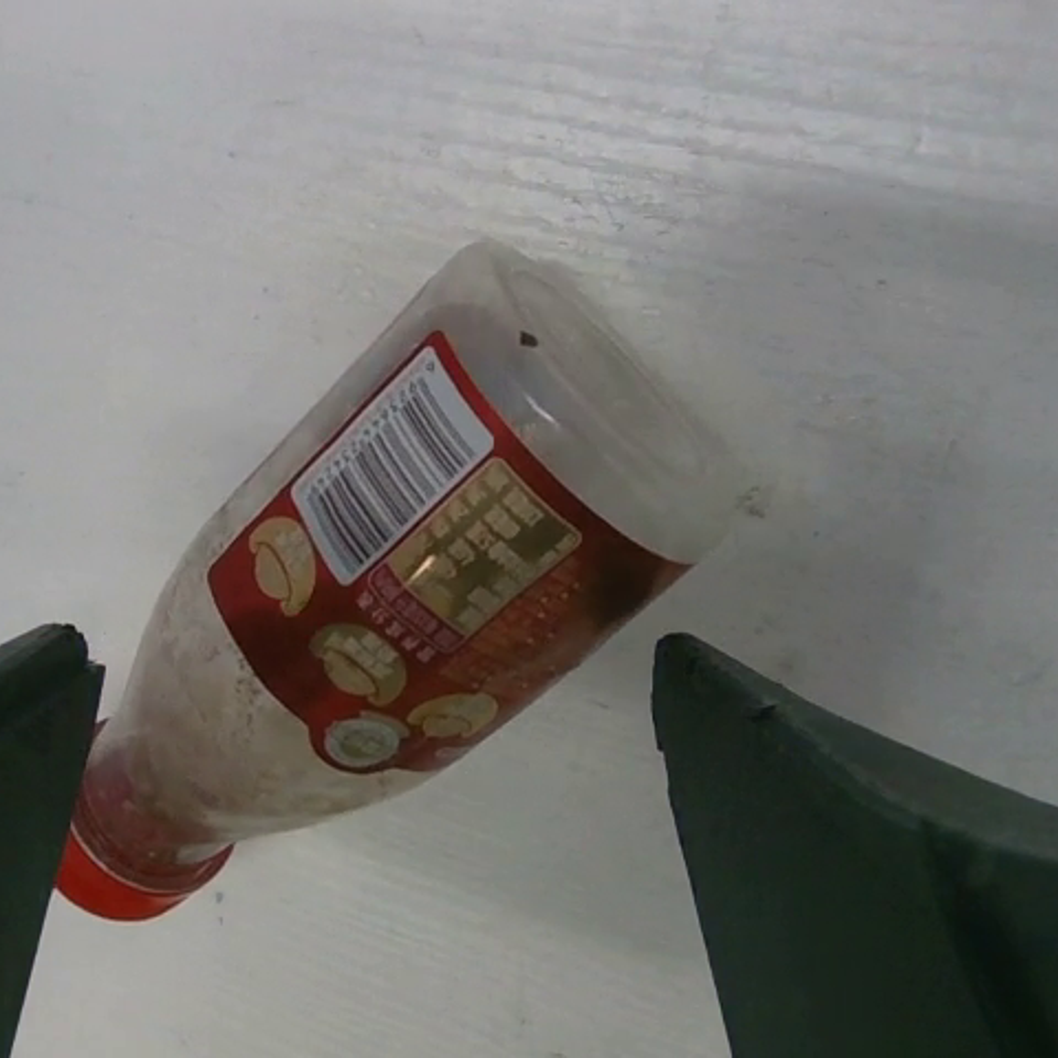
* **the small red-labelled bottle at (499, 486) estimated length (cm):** 14.8
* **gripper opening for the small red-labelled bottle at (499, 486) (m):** 0.055
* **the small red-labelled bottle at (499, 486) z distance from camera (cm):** 12.2
